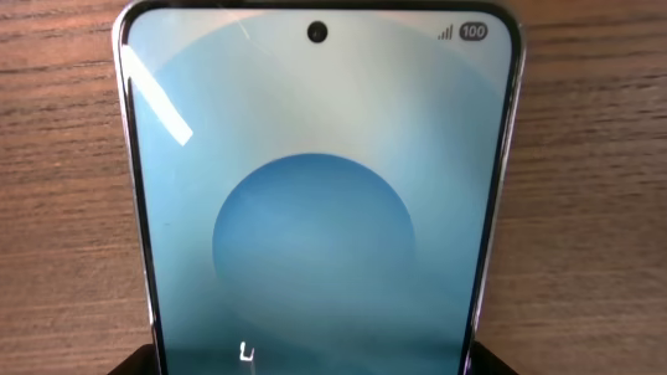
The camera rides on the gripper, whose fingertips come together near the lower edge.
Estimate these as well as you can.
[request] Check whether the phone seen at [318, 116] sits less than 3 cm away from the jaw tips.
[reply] No
